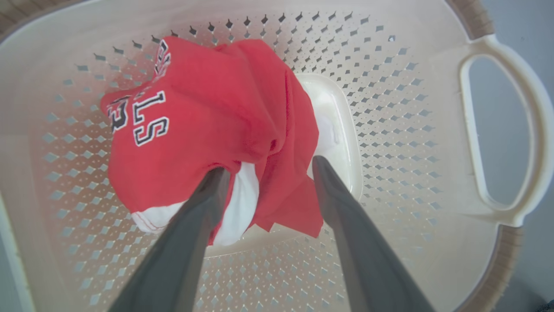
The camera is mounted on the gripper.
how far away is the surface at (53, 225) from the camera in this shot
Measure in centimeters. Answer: 13
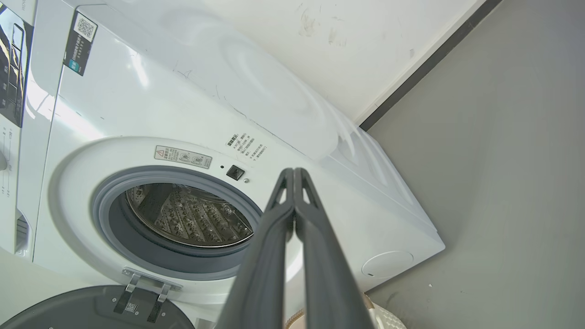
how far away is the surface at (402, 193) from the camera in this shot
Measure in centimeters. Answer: 57
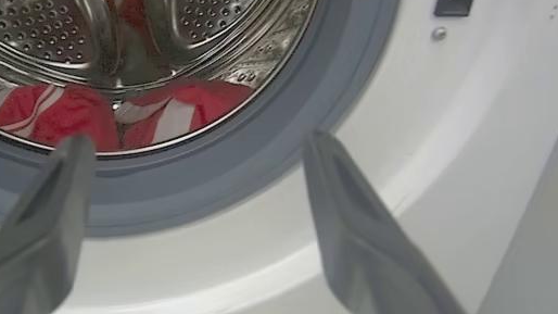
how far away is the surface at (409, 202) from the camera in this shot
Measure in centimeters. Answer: 40
